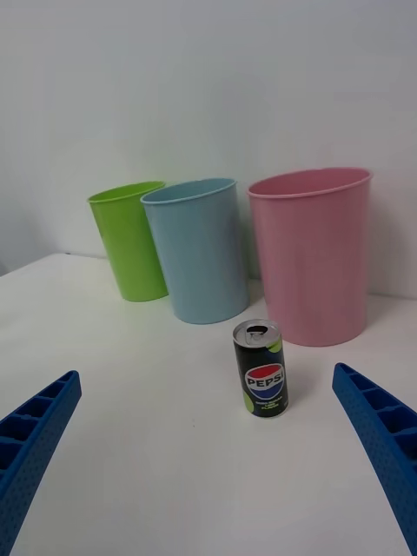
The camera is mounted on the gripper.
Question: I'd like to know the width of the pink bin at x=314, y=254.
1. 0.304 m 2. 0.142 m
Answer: 2.

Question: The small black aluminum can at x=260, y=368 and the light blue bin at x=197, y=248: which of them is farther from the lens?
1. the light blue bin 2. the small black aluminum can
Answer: 1.

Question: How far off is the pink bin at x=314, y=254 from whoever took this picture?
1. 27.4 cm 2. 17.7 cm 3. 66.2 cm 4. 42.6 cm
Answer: 4.

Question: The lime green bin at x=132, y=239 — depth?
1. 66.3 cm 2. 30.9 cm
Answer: 1.

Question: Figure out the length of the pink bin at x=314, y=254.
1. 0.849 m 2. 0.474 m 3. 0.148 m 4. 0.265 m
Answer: 4.

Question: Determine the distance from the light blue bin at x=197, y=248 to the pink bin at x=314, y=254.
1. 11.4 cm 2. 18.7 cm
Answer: 2.

